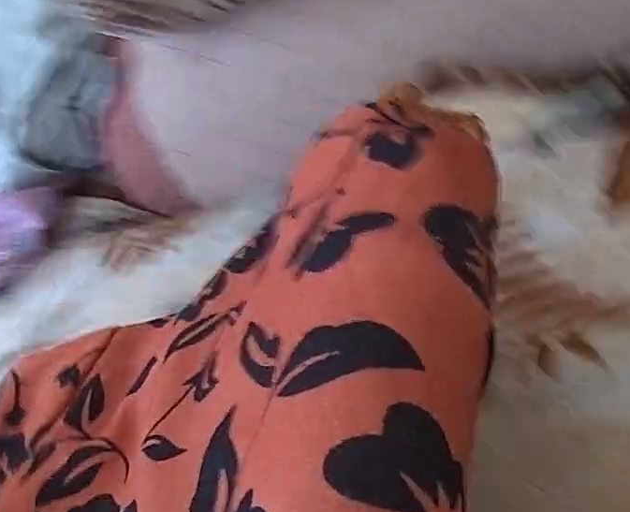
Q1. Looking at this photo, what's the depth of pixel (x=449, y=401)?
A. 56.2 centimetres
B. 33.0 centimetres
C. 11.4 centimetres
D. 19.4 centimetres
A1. C.

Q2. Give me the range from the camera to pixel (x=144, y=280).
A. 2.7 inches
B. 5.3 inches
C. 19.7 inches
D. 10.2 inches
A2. C.

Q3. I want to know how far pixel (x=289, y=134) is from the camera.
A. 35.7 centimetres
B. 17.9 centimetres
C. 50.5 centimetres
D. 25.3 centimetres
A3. C.

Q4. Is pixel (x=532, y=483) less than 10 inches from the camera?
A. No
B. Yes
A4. B.

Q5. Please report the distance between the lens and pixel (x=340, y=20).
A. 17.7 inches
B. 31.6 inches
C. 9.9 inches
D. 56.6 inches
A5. A.

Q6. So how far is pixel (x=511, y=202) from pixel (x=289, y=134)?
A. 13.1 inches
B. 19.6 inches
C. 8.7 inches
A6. C.

